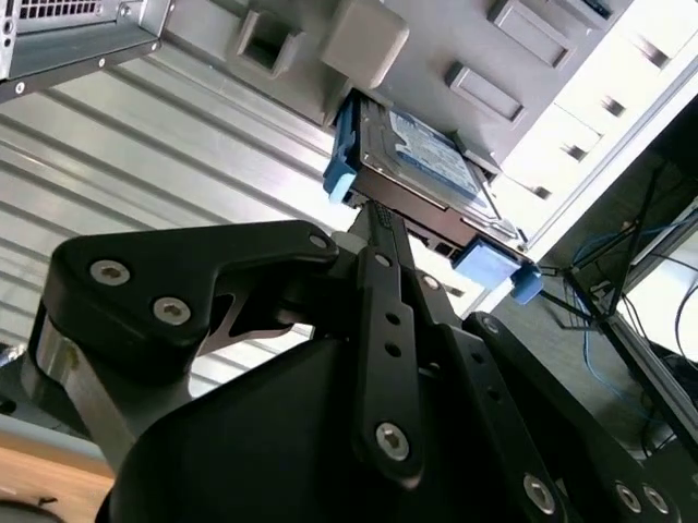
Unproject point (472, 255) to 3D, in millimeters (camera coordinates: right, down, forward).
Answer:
(59, -1, 206)

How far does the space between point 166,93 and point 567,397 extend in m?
0.326

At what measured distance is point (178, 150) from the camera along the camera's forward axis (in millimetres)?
342

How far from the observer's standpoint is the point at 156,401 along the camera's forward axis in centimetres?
7.2

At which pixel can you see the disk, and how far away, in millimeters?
(430, 158), 246 millimeters

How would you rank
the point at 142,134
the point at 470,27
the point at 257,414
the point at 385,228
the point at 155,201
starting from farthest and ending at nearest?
1. the point at 155,201
2. the point at 142,134
3. the point at 470,27
4. the point at 385,228
5. the point at 257,414

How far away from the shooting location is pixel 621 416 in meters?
1.704

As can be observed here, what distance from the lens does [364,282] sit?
10.8 cm

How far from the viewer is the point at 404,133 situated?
0.257 metres

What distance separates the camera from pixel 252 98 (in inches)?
12.61

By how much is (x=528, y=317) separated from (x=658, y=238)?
51.5 cm

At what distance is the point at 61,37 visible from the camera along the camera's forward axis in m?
0.206

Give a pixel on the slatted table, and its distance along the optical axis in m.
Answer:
(164, 151), 0.343 m

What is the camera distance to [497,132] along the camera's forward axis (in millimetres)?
323

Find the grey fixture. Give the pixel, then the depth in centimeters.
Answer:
[436,44], 29.0 centimeters

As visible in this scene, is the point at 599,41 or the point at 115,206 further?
the point at 115,206

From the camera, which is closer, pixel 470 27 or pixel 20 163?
pixel 470 27

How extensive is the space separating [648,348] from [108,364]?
126.2 centimetres

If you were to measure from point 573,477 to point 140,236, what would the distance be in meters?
0.101

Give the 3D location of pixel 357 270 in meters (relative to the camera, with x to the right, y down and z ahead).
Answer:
(0.003, 0.003, 0.119)
